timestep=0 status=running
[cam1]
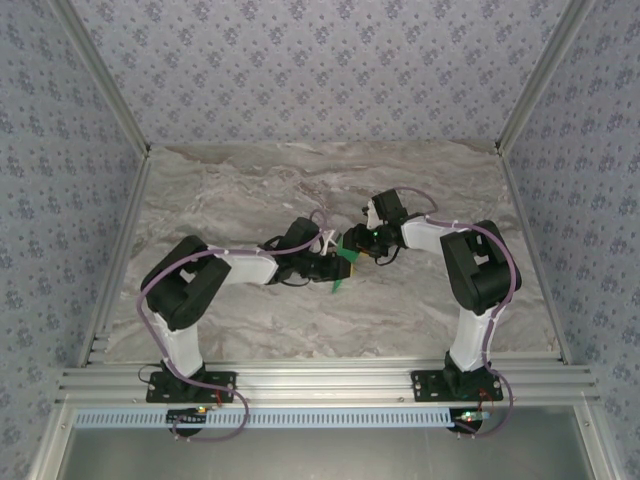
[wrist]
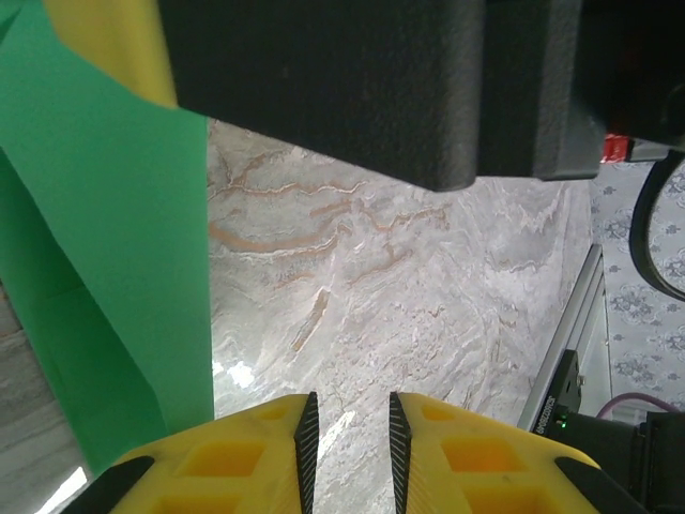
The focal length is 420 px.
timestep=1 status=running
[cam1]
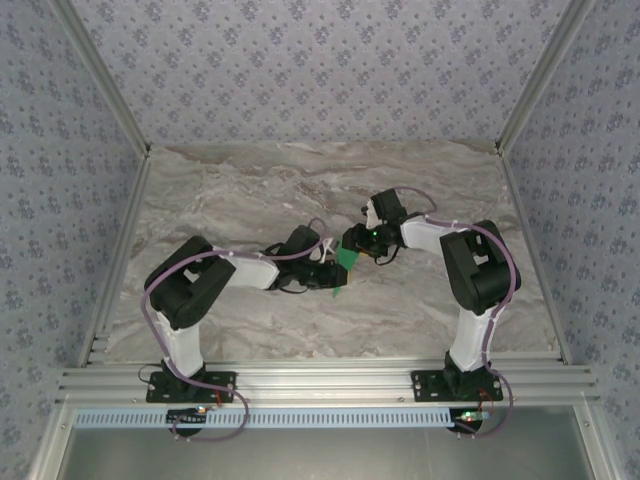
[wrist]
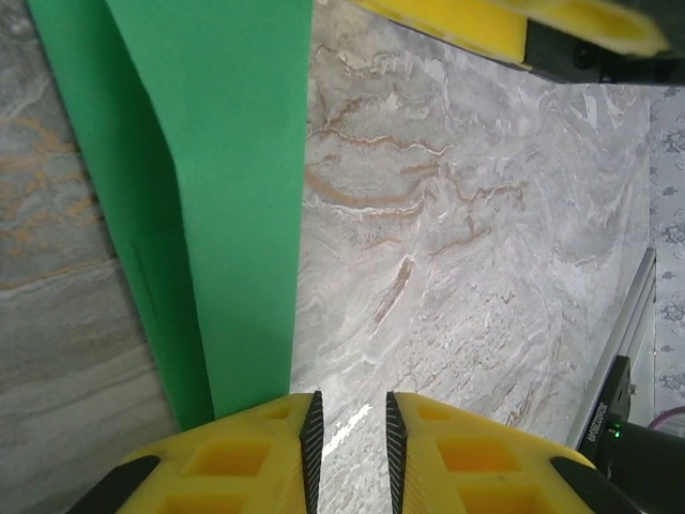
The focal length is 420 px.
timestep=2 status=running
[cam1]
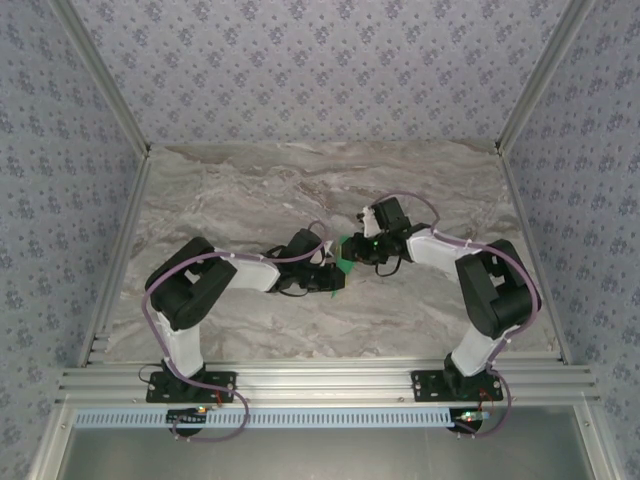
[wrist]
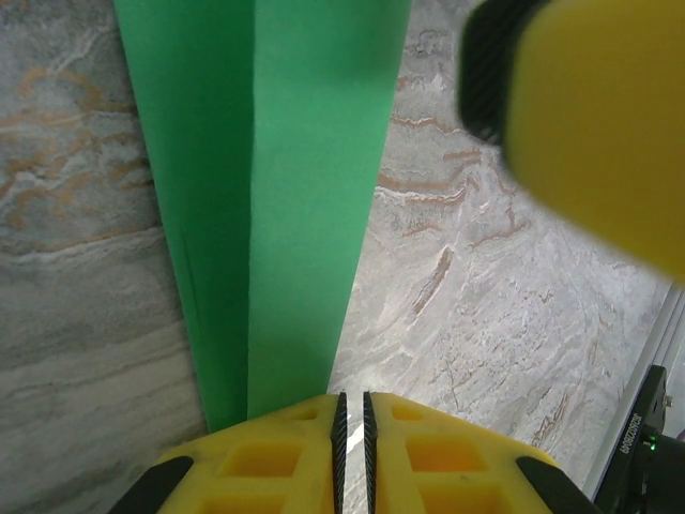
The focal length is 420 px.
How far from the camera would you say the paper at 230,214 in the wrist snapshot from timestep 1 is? The camera is separated from the paper at 230,214 in the wrist snapshot from timestep 1 by 8.1 centimeters.
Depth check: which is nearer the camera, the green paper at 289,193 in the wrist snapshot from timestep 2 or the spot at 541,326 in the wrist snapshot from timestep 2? Between the green paper at 289,193 in the wrist snapshot from timestep 2 and the spot at 541,326 in the wrist snapshot from timestep 2, the one more in the foreground is the green paper at 289,193 in the wrist snapshot from timestep 2.
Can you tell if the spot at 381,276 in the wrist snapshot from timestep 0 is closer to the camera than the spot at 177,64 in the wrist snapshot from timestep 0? no
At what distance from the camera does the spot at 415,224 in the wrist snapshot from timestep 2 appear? The estimated depth of the spot at 415,224 in the wrist snapshot from timestep 2 from the camera is 11.7 centimeters.
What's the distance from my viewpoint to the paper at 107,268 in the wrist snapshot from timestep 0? Seen from the camera, the paper at 107,268 in the wrist snapshot from timestep 0 lies at a depth of 9.2 centimeters.
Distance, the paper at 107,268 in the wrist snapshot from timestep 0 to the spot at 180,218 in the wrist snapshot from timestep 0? The distance from the paper at 107,268 in the wrist snapshot from timestep 0 to the spot at 180,218 in the wrist snapshot from timestep 0 is 2.1 centimeters.
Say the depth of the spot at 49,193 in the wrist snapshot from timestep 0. The camera is separated from the spot at 49,193 in the wrist snapshot from timestep 0 by 8.4 centimeters.
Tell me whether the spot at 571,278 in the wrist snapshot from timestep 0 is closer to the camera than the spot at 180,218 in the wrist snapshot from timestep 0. no
